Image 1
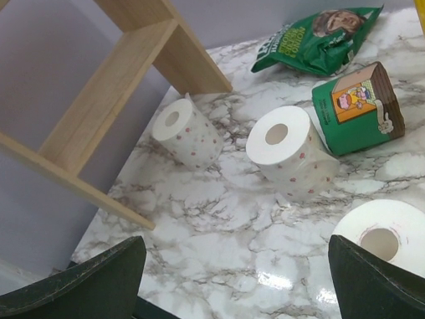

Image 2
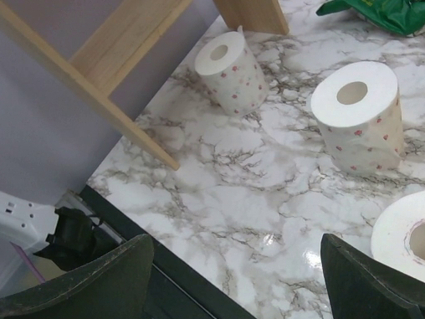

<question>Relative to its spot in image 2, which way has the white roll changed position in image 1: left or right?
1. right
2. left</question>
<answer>2</answer>
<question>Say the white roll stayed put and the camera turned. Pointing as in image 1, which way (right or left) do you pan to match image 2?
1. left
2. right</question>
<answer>1</answer>
